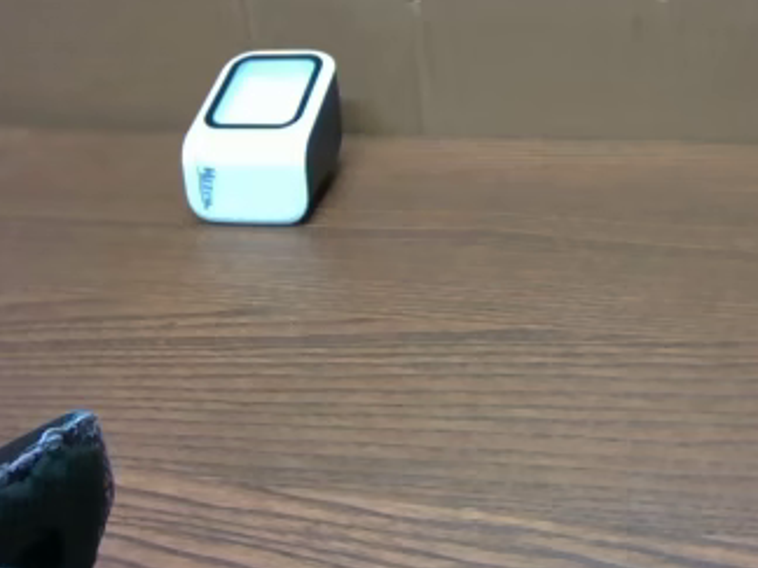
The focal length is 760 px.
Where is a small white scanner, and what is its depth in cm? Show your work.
Position in the image: (260, 146)
Edge pixels: (185, 136), (340, 136)
Span in the image = 340 - 185 = 155 px
Physical span ~ 11.0 cm
Distance from the camera = focal length * physical span / span in the image = 760 * 11.0 / 155 = 53.9 cm
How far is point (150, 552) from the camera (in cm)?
29.8
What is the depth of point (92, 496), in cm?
9.1
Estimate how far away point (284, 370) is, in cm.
39.1
